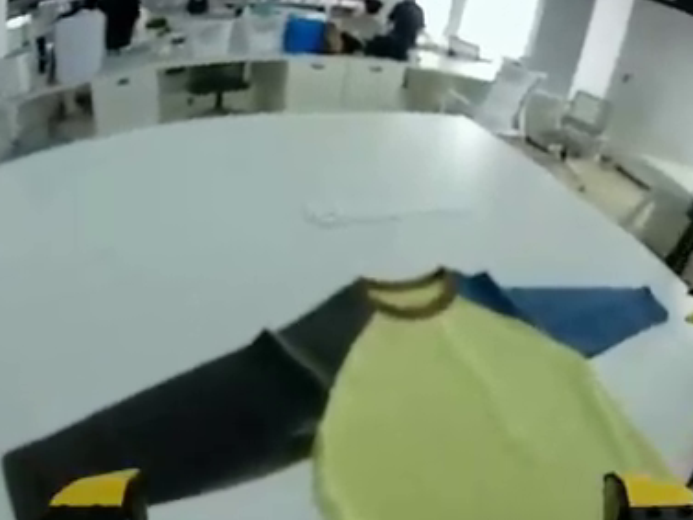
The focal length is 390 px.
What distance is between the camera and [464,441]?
318 mm

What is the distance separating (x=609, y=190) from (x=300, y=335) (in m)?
4.278

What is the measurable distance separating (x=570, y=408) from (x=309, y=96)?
7.770ft

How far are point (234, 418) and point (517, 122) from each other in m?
2.661

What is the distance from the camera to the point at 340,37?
227.9 cm

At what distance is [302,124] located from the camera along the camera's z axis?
0.984 metres

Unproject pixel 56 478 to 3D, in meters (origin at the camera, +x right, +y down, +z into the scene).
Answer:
(-0.261, 0.176, 0.229)

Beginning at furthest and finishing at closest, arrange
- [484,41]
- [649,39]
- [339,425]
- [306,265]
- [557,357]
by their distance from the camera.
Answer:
[484,41], [649,39], [306,265], [557,357], [339,425]

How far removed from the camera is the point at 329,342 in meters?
0.400

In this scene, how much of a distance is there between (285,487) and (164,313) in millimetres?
243

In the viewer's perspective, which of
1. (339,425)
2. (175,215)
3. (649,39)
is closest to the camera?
(339,425)

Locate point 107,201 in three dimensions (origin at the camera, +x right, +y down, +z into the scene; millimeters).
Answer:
(-424, -117, 597)

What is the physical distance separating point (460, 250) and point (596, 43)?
445.5 centimetres

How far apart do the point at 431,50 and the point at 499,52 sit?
1877 mm

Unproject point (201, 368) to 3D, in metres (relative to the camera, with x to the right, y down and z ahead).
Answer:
(-0.144, 0.102, 0.354)

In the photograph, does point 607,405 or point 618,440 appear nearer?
point 618,440

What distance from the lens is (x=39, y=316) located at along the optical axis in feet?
1.224

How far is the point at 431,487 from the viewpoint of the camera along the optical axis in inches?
10.99

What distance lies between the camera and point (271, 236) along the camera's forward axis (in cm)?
55.1

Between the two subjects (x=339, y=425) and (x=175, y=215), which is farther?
(x=175, y=215)

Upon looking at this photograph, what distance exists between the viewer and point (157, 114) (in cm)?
207.3

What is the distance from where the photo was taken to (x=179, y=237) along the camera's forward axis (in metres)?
0.527

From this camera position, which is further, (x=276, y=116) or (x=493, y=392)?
(x=276, y=116)
